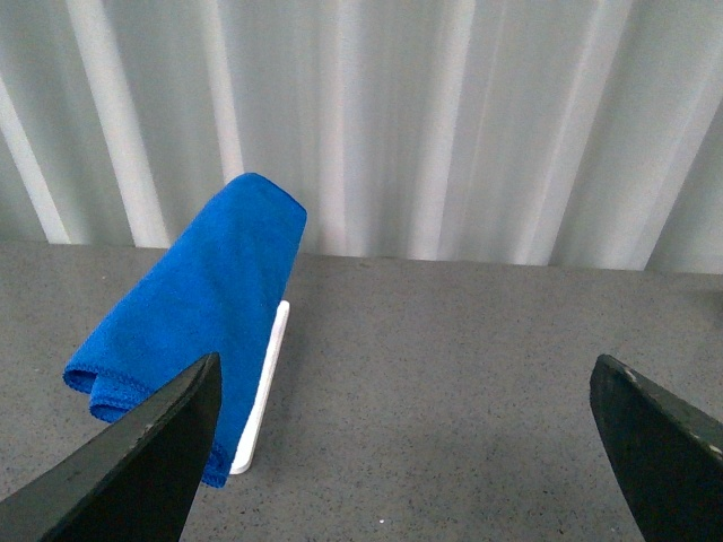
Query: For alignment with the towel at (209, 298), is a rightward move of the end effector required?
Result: no
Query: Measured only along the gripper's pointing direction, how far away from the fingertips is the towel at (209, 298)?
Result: 21.2 centimeters
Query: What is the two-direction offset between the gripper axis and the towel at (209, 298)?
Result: left by 12.4 centimeters, then down by 11.6 centimeters
